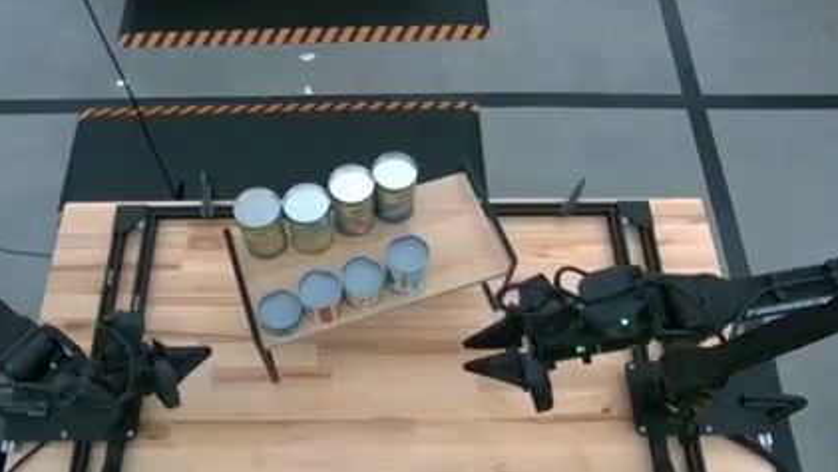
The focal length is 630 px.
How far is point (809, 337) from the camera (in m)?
0.79
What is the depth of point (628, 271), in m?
0.64
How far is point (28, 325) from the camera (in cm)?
77.3
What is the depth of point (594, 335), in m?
0.71
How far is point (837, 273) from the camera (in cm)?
67.9
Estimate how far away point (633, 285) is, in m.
0.64
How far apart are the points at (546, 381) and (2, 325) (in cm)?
65.0
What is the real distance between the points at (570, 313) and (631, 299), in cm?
10.3
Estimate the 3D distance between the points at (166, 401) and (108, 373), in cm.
9.0
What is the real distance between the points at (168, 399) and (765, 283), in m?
0.70
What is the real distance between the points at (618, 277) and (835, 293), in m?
0.24
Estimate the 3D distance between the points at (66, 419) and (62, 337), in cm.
11.5
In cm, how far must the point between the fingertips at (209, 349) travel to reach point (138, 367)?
10.8
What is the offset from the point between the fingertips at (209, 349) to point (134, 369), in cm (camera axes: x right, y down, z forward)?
-7.8, 2.0, -7.9
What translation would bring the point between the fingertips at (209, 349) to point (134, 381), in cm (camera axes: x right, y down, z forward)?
-7.8, 3.6, -7.9
